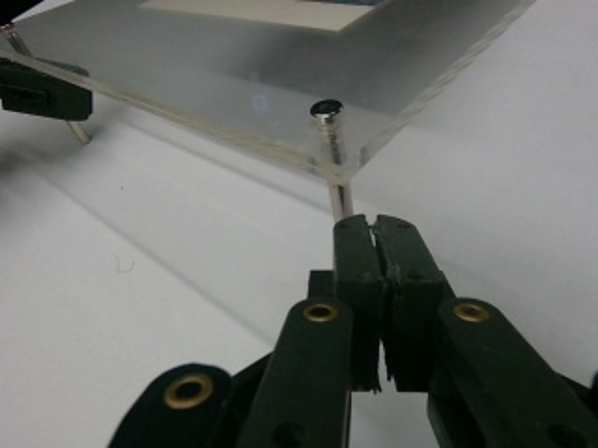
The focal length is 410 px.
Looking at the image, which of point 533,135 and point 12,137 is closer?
point 533,135

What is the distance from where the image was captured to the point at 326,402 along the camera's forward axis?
53 mm

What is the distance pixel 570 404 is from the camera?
49 mm

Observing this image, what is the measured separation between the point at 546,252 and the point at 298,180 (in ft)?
0.34

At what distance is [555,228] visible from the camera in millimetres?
129

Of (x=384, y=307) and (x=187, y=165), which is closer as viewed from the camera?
(x=384, y=307)

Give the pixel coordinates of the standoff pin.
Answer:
(341,198)

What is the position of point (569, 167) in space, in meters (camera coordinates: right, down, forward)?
(0.100, -0.021, 0.141)

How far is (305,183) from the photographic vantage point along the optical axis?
0.592 ft

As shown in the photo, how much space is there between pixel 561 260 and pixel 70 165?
10.28 inches

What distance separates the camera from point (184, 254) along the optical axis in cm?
17.9

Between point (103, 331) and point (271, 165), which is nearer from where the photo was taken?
point (103, 331)

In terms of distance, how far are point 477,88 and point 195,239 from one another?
145mm

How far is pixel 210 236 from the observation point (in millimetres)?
181

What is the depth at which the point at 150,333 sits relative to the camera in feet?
0.53

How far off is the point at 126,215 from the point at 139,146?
0.175 feet

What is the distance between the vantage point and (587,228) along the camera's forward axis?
0.12m

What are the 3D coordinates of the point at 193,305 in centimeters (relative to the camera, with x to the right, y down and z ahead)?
(-4.0, 3.2, 16.2)
